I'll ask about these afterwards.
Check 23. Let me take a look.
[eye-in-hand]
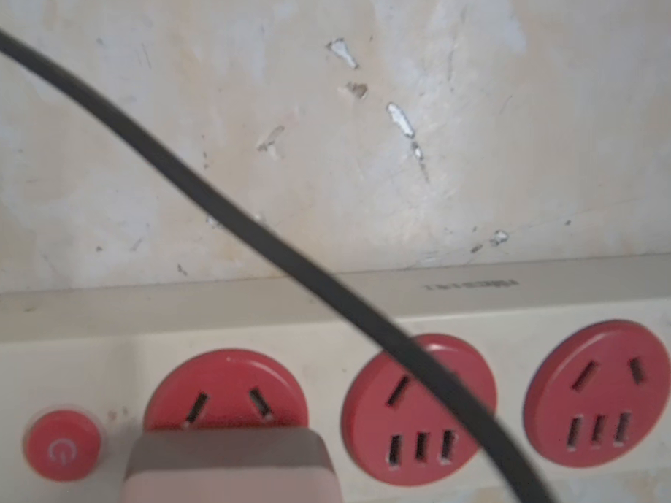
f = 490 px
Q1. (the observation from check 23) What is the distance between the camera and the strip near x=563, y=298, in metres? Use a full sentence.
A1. The range from the camera to the strip near x=563, y=298 is 0.128 metres.

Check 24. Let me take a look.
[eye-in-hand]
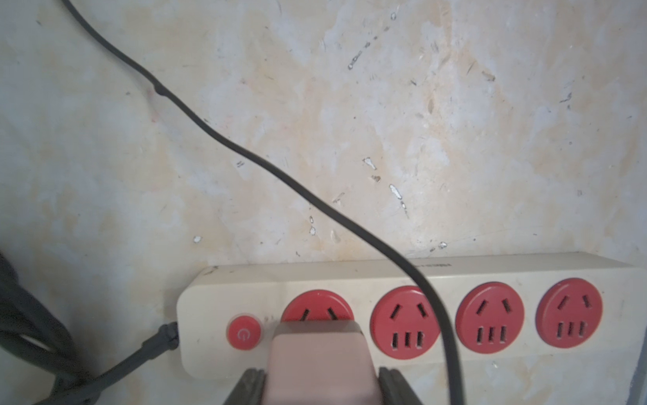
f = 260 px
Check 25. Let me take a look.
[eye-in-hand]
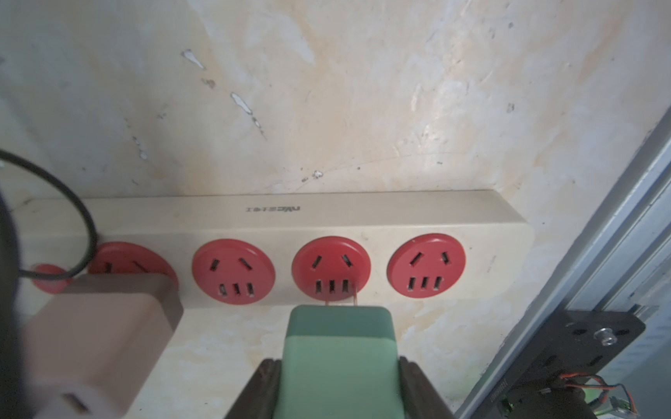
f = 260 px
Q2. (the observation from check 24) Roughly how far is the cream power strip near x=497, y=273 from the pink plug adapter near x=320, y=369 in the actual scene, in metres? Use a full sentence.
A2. Measured point to point, the cream power strip near x=497, y=273 and the pink plug adapter near x=320, y=369 are 0.102 metres apart.

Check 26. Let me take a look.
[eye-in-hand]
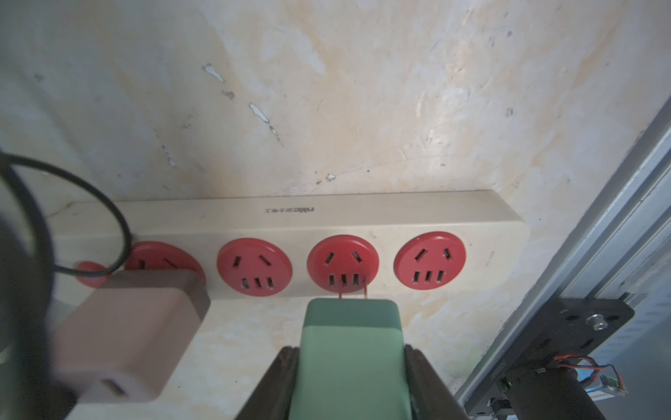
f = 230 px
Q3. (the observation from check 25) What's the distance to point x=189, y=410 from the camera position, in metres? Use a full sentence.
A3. Point x=189, y=410 appears at a camera distance of 0.232 metres.

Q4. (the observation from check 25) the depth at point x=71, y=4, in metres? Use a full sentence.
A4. The depth at point x=71, y=4 is 0.089 metres.

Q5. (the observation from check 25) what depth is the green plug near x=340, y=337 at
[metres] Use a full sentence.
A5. Measured from the camera, the green plug near x=340, y=337 is 0.085 metres away.

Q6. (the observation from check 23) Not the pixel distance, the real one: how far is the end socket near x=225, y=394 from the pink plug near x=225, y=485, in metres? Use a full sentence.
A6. The actual distance between the end socket near x=225, y=394 and the pink plug near x=225, y=485 is close to 0.019 metres.

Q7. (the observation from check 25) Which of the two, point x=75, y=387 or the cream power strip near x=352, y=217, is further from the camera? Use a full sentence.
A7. Between point x=75, y=387 and the cream power strip near x=352, y=217, the one lying at greater depth is the cream power strip near x=352, y=217.

